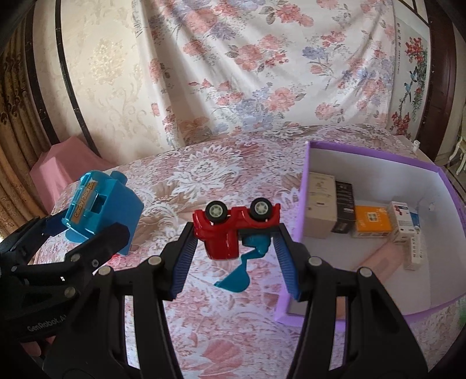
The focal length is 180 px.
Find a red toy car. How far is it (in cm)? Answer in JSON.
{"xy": [217, 225], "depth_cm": 10.0}
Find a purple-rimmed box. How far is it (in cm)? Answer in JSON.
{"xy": [381, 177], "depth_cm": 23.7}
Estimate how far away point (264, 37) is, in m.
0.486
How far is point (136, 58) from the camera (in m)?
0.535
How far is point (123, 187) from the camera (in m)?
0.114
